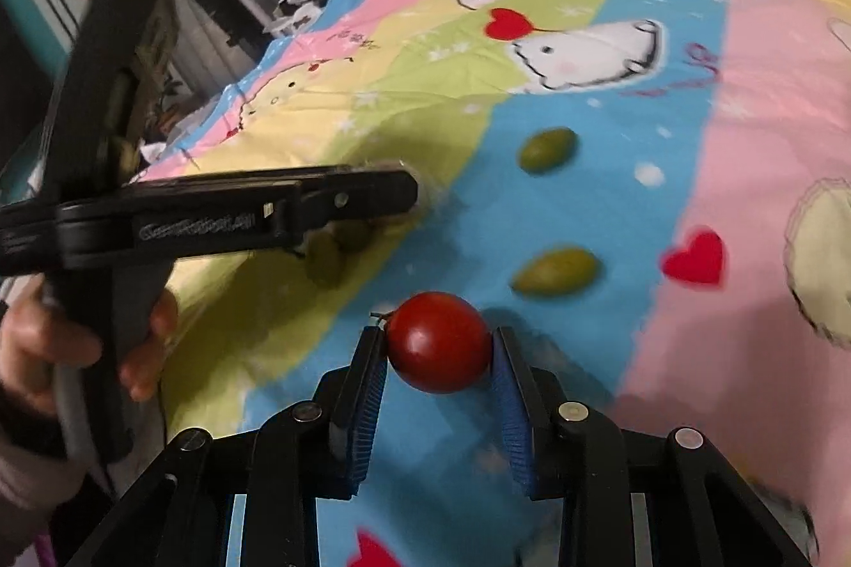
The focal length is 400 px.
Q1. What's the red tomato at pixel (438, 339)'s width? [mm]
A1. 30 millimetres.

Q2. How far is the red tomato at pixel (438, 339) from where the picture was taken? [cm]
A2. 11.0 centimetres.

